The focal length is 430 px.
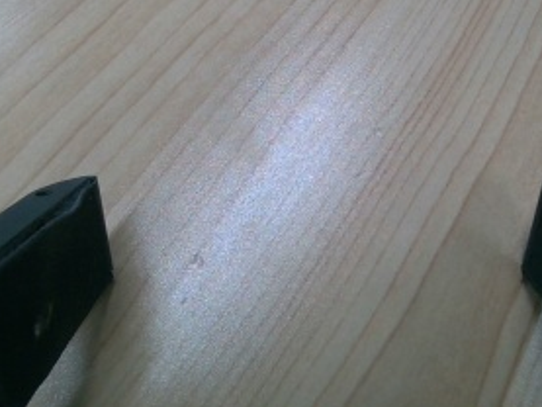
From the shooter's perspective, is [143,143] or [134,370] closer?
[134,370]

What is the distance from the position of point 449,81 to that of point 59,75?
10.7 cm

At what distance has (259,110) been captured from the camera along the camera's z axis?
0.113 meters

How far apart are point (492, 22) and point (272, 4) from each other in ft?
0.215

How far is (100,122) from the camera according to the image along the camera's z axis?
0.113 metres

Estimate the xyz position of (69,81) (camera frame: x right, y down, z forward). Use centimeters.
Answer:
(-5.5, -3.3, 11.8)

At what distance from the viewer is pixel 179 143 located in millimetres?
110

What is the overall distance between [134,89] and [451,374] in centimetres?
10.4

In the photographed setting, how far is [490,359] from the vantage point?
8.8 centimetres

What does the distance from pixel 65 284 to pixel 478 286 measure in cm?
8.4

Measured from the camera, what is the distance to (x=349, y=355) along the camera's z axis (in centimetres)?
9.0

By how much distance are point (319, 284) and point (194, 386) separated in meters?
0.034

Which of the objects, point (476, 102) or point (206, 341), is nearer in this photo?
point (206, 341)

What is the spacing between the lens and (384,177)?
0.105m

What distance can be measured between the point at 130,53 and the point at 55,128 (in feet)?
0.096

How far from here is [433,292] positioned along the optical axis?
9.4 centimetres

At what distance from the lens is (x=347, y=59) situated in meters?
0.119

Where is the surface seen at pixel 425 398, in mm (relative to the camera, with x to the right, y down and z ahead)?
(32, 40, 86)

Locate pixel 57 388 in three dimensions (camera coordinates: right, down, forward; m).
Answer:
(-0.044, 0.038, 0.089)

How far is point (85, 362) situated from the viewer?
9.1cm
